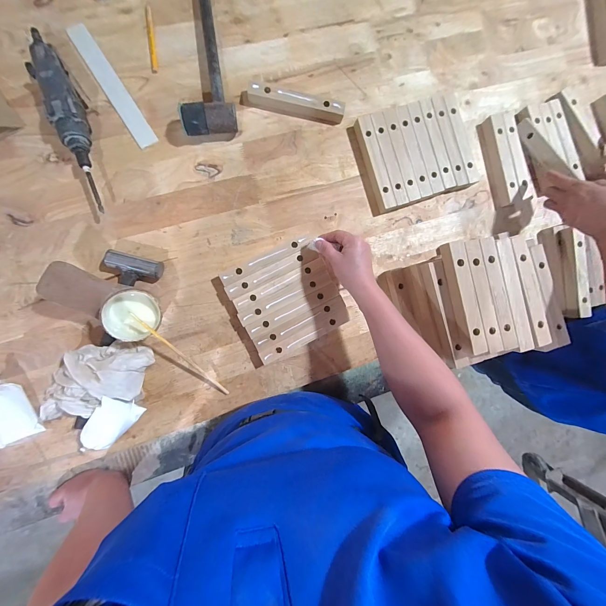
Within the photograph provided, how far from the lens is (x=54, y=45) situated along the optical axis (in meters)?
0.46

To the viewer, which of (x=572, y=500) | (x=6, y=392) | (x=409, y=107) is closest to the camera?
(x=6, y=392)

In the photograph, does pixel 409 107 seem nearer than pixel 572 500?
Yes

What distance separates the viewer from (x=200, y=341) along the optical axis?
486mm

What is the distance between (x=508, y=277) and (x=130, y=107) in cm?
70.0

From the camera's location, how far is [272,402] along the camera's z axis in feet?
1.43

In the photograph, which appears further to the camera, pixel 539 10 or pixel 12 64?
pixel 539 10

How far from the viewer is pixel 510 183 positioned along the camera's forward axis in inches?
20.85

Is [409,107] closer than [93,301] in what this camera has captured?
No

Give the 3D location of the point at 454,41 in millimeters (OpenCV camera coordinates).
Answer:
(306, -530, 545)

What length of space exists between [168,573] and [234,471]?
3.14 inches

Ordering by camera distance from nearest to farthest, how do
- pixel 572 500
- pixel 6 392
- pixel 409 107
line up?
1. pixel 6 392
2. pixel 409 107
3. pixel 572 500

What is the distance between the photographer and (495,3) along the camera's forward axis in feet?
1.82

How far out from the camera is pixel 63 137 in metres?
0.42

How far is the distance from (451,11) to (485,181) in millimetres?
349

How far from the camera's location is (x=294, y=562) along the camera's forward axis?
0.17m

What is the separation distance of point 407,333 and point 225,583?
31.7cm

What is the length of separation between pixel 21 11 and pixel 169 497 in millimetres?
781

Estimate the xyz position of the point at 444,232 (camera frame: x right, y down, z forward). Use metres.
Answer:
(0.284, -0.141, 0.541)

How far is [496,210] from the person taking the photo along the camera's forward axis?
0.56 m

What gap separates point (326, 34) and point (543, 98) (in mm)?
465

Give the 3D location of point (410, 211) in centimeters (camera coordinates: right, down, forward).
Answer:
(21.4, -18.2, 53.6)

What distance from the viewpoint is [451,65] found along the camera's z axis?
0.55m
